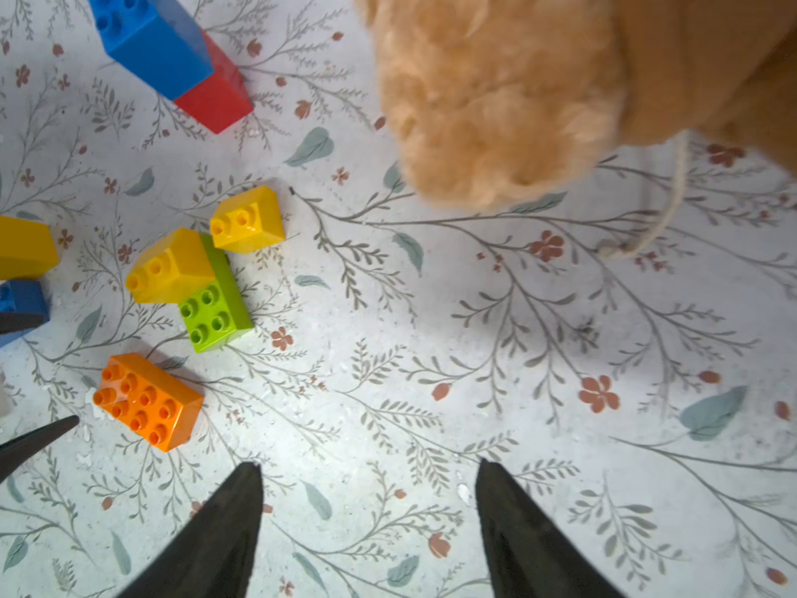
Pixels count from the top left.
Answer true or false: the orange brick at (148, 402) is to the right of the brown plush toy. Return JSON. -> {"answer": "false"}
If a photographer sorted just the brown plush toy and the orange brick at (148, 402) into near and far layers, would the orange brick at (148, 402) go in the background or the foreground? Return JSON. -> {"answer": "the background"}
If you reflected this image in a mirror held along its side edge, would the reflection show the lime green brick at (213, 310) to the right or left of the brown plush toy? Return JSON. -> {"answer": "right"}
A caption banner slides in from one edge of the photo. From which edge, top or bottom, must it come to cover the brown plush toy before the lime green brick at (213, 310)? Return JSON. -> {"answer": "top"}
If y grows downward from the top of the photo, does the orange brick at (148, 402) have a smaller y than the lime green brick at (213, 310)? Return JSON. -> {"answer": "no"}
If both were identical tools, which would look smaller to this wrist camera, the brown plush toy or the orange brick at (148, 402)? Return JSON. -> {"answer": "the orange brick"}
